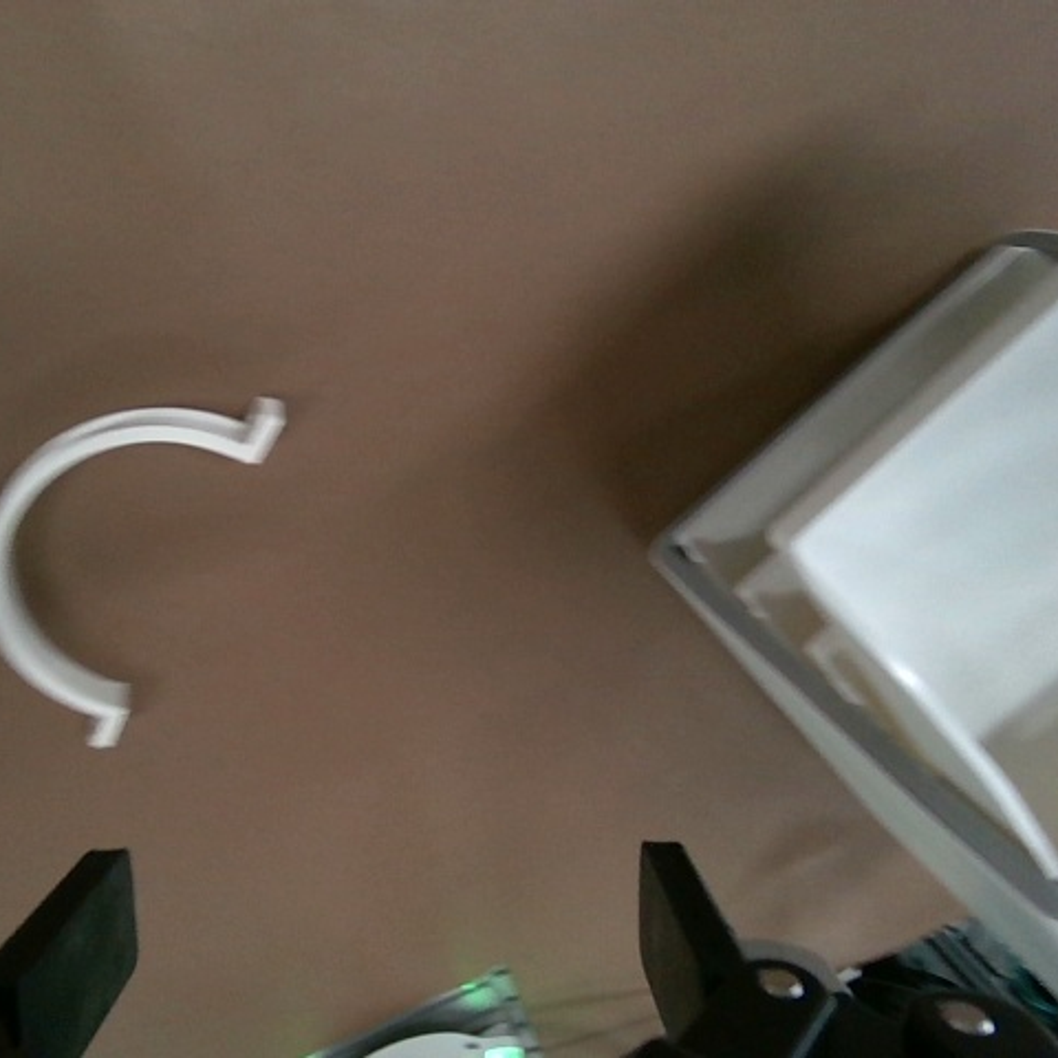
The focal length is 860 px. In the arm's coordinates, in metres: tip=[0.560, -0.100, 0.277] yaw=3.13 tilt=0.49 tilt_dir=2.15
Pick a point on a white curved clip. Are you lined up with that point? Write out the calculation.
White curved clip: at (241, 439)
Going straight down, the gripper lands at: (251, 410)
Offset right in the image ≈ -0.007 m
Offset up in the image ≈ -0.012 m
Image right, in the arm's axes = (cos(yaw), sin(yaw)) = (cos(3.13), sin(3.13)) = (-1.000, 0.012)
Image up, in the arm's axes = (-sin(yaw), cos(yaw)) = (-0.012, -1.000)
Move = offset right × image right + offset up × image up = -0.007 × (-1.000, 0.012) + (-0.012) × (-0.012, -1.000) = (0.007, 0.012) m
Goal = tip + move = (0.560, -0.100) + (0.007, 0.012) = (0.567, -0.088) m
Length of the move = √(0.007² + 0.012²) = 0.014 m
Lined up (within 0.02 m)? 0.014 < 0.02, so yes
